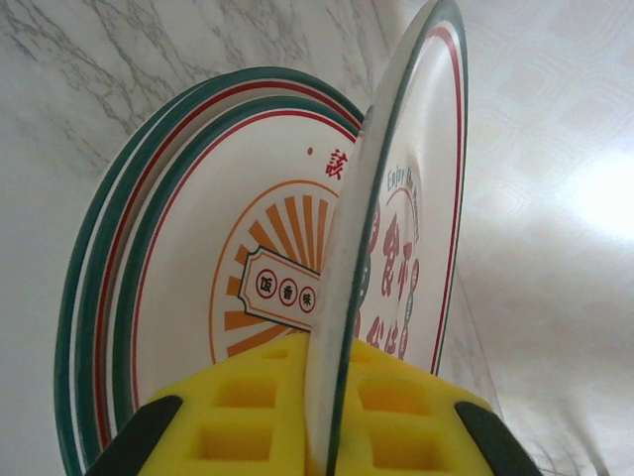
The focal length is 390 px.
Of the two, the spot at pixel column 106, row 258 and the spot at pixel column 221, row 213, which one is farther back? the spot at pixel column 221, row 213
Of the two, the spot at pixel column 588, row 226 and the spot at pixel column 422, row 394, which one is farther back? the spot at pixel column 588, row 226
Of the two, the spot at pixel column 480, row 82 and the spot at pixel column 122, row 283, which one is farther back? the spot at pixel column 480, row 82
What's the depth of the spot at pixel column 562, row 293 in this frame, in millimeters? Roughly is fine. Somewhere near 364 millimeters.
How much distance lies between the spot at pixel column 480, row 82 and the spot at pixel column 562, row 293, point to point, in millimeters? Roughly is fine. That's roughly 216 millimeters.
